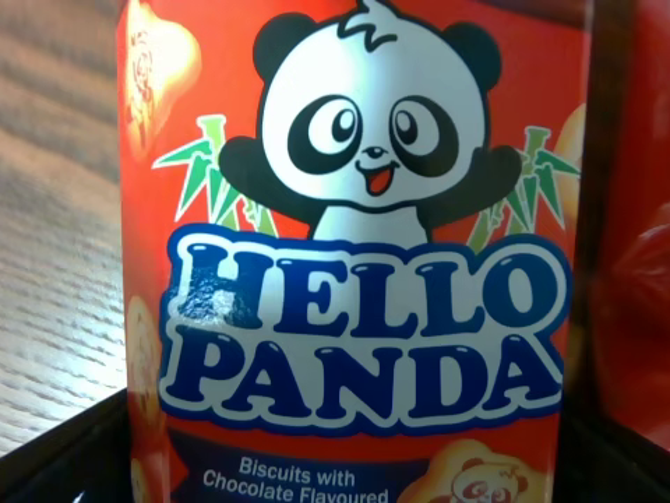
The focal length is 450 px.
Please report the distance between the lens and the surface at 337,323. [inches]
around 2.6 inches
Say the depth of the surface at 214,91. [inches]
around 2.6 inches
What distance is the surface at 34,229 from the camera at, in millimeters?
around 107 millimeters
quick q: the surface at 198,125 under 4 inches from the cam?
yes
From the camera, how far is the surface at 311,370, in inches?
around 2.6 inches
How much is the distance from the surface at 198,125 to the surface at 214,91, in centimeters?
around 0.5 centimeters
